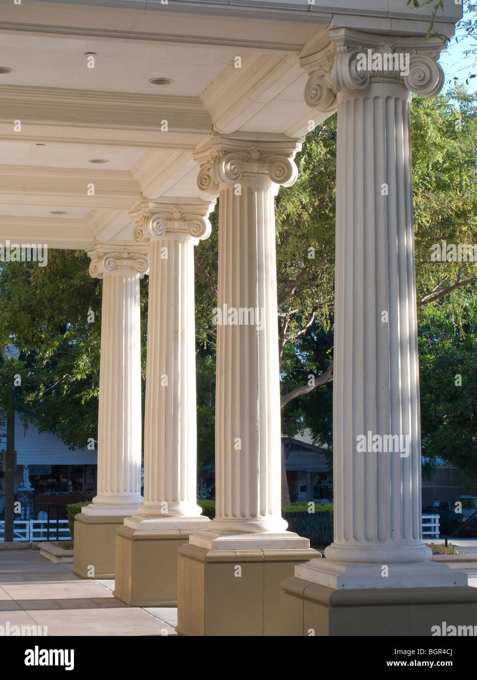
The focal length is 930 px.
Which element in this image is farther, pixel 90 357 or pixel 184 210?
pixel 90 357

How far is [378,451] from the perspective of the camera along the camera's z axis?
7980 mm

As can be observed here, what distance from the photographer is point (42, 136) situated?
1218 cm

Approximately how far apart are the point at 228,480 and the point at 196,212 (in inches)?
214

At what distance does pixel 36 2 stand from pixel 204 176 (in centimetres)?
455

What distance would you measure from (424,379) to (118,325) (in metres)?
16.2

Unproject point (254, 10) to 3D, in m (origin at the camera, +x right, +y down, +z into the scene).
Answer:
(0.15, -2.93, 8.22)

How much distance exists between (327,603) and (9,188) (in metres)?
10.5

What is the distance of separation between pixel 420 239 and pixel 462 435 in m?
13.3

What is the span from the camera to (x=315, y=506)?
24.1 m

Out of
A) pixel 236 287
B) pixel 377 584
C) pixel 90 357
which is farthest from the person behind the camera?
pixel 90 357

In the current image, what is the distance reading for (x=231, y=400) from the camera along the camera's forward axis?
11227mm

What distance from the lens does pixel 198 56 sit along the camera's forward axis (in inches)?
406

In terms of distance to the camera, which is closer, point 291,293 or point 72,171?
point 72,171

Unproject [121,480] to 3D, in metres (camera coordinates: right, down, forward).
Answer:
(-2.30, 2.75, 18.11)

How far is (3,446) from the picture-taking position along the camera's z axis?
51.1 m

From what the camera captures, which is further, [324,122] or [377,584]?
[324,122]

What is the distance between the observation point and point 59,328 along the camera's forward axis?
26219 millimetres

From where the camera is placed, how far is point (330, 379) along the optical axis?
81.1 ft

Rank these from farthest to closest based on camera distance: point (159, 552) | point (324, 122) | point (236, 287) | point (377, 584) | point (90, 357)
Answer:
point (90, 357)
point (324, 122)
point (159, 552)
point (236, 287)
point (377, 584)

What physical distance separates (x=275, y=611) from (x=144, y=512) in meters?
4.20

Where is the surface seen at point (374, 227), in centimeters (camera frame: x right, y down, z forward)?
(121, -99, 819)

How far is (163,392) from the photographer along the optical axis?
14430mm
